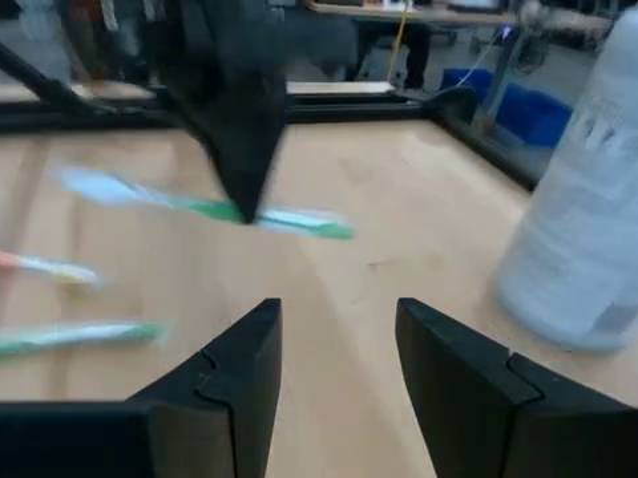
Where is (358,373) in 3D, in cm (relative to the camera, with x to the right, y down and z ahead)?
(2.6, 8.9, 28.6)

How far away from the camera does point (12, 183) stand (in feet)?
1.35

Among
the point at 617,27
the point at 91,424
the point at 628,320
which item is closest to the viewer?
the point at 91,424

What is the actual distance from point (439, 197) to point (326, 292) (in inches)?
8.51

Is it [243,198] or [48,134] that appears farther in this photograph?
[48,134]

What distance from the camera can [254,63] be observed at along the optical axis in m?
0.18

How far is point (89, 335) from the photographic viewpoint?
0.901 feet

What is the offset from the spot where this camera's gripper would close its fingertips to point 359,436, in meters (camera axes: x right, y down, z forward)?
(0.019, 0.096, 0.141)

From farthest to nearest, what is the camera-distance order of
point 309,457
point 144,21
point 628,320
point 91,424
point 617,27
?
point 628,320 → point 617,27 → point 309,457 → point 144,21 → point 91,424

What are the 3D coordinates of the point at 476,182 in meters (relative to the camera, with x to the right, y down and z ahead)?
(0.191, -0.069, 0.535)

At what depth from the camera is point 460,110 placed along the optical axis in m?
0.70

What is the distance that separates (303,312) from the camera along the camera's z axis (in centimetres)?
32.4

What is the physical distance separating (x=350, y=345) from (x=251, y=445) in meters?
0.24

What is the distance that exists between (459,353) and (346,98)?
0.65 meters

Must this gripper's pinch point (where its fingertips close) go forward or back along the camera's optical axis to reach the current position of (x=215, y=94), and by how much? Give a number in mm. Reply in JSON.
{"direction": "forward", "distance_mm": 112}

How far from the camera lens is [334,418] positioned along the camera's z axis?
0.26 metres

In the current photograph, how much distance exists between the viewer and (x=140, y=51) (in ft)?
0.67

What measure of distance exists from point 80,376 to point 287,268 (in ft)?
0.56

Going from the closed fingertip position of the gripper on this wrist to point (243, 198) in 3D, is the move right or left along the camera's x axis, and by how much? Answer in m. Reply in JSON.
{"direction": "left", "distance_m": 0.051}

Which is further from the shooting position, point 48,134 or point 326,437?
point 48,134

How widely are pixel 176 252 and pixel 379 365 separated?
19.1cm

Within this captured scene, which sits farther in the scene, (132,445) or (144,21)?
(144,21)

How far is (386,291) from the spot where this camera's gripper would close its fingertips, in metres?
0.25

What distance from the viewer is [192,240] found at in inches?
14.75

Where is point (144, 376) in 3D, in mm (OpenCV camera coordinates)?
(-109, 86, 261)

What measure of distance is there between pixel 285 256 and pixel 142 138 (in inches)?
11.19

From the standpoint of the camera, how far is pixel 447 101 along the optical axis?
68.5 centimetres
